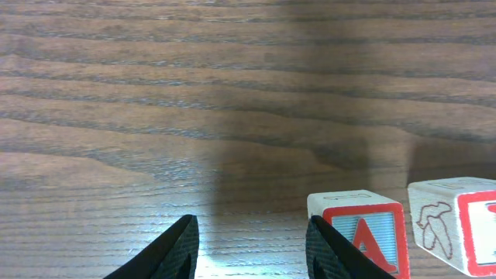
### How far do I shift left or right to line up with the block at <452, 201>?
The off-center distance of the block at <452, 201> from the gripper centerline is 75 millimeters to the right.

